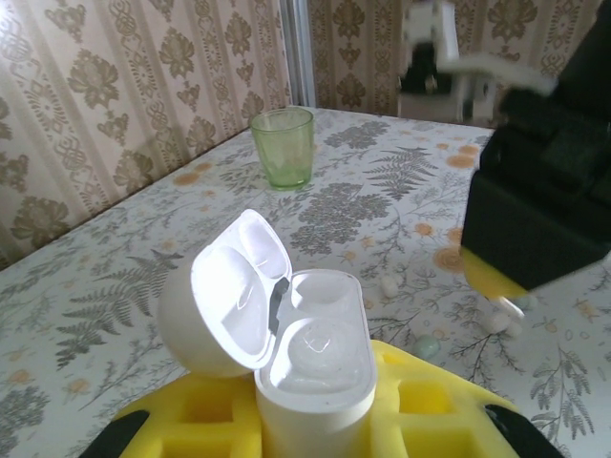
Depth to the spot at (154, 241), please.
About 44.8 cm.
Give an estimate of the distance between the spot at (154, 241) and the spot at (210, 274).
Looks like 42.1 cm.
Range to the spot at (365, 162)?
I'd say 56.1 cm.
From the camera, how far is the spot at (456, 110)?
I'd say 18.1 cm.
